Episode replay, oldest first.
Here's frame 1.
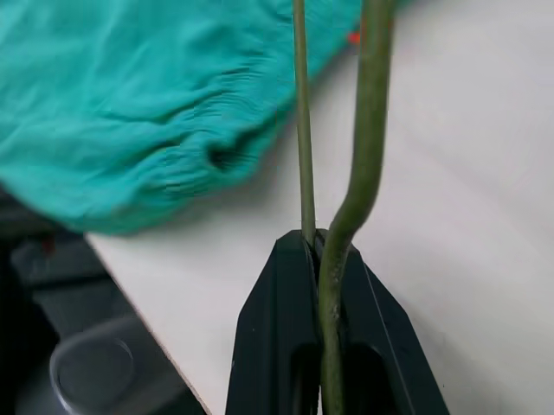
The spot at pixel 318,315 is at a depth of 6.3 centimeters.
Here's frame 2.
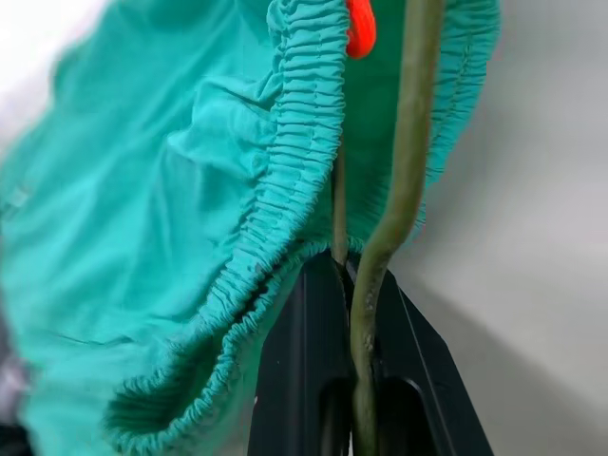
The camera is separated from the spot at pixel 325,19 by 7.5 centimeters.
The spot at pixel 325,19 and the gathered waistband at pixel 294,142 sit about 2.5 centimeters from each other.
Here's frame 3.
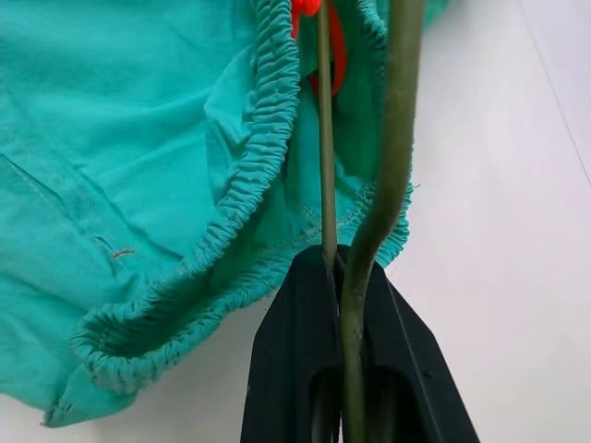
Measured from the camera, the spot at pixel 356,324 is 6.3 centimeters away.
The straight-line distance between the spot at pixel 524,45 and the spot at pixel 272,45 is 26.9 centimeters.
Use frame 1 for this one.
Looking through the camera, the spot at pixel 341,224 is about 6.0 centimeters away.
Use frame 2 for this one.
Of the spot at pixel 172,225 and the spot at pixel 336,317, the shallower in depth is the spot at pixel 336,317.
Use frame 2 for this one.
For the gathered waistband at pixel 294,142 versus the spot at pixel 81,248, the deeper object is the spot at pixel 81,248.
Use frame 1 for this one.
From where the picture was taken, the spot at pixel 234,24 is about 17.6 centimeters away.
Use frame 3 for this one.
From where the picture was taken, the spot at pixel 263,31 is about 9.6 centimeters away.
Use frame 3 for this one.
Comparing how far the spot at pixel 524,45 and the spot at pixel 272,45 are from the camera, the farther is the spot at pixel 524,45.
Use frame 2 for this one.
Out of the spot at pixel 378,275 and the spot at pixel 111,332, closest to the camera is the spot at pixel 378,275.
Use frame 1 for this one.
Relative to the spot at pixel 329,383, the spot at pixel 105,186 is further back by 10.0 centimeters.
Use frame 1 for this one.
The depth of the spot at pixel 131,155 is 15.8 centimeters.
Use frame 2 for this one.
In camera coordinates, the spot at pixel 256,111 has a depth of 9.8 centimeters.
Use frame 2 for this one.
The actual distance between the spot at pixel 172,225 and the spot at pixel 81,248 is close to 7.2 centimeters.
